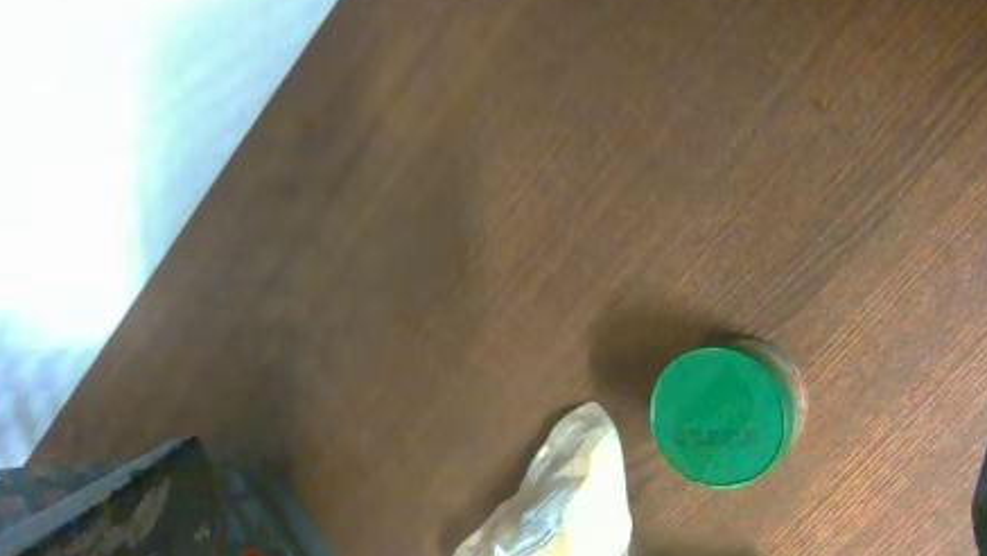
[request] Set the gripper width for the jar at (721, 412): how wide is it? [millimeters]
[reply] 69mm
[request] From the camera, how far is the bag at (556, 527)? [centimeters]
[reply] 39.0cm
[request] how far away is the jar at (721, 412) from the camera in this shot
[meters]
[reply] 0.344m
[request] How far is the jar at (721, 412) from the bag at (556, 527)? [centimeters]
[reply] 11.9cm
